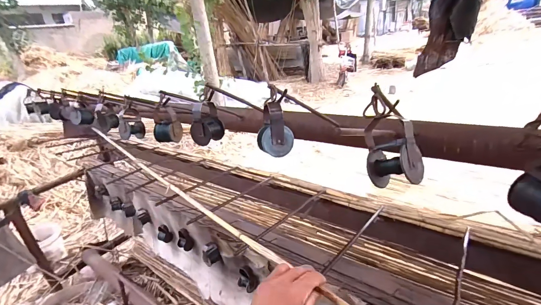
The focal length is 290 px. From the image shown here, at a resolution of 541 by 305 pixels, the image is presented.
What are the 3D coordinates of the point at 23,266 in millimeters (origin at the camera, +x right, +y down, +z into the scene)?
(-1205, 553, 1390)

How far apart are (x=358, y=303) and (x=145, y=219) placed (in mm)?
1033

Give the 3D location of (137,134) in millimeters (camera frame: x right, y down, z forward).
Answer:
(-345, -46, 740)

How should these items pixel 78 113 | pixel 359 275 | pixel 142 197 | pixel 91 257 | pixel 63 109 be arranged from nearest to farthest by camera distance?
pixel 359 275 → pixel 78 113 → pixel 63 109 → pixel 142 197 → pixel 91 257

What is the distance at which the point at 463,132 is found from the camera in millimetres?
509

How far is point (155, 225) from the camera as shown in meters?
1.261

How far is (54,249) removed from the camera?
198.8 centimetres

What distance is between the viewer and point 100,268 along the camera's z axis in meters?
1.630

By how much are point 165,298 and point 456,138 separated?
169.2 cm

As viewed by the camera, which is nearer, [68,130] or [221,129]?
[221,129]

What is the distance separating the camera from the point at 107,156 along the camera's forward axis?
1.611 metres

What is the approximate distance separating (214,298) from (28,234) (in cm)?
111.9

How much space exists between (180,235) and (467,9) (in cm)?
219.1

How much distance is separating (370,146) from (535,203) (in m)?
0.154

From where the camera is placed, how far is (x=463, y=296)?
0.755 meters

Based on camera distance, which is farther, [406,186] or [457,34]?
[406,186]

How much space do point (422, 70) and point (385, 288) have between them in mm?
2282

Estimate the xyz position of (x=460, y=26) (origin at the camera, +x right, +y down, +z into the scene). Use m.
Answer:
(1.292, -0.854, 1.933)

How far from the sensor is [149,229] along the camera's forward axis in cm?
133.5

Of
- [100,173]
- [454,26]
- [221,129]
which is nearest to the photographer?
[221,129]

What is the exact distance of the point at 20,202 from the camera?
1.425 m

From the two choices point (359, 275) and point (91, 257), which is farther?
point (91, 257)

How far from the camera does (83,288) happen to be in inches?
62.97
